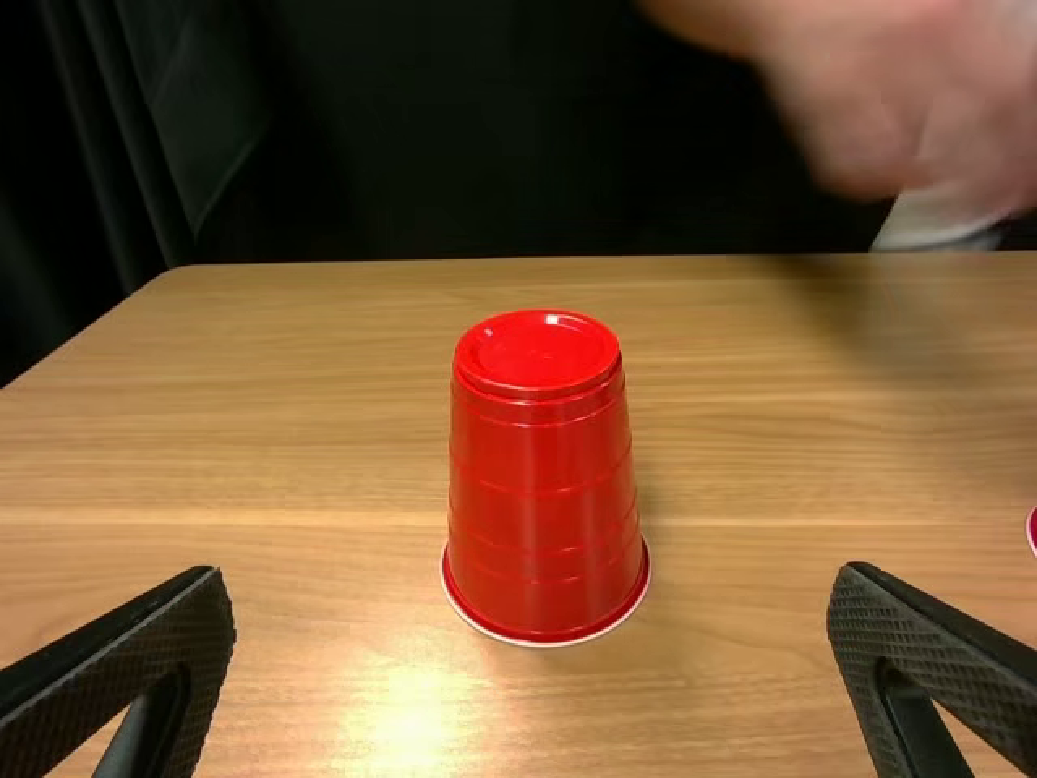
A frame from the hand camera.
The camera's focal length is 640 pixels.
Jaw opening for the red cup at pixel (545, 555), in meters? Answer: roughly 0.070 m
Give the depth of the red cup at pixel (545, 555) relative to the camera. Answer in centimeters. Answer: I'd estimate 23.7 cm.
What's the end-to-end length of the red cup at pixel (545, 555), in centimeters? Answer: Around 13.5 cm, longest side.
